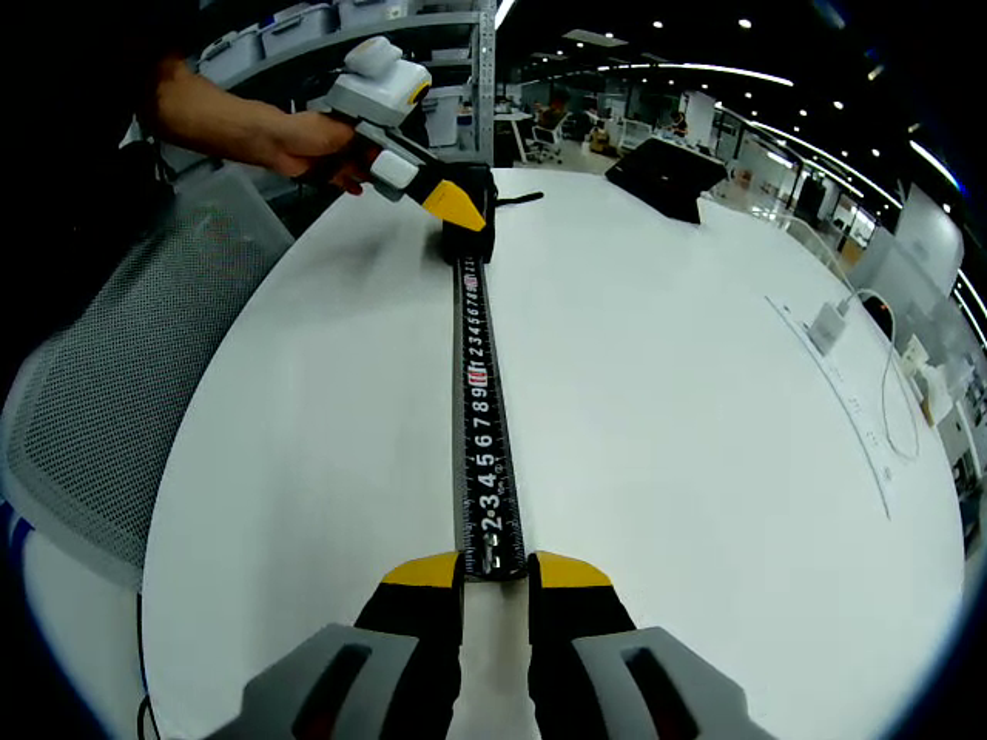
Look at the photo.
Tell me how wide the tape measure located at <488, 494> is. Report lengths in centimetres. 2.3
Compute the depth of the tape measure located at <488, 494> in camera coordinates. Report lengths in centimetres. 12.8
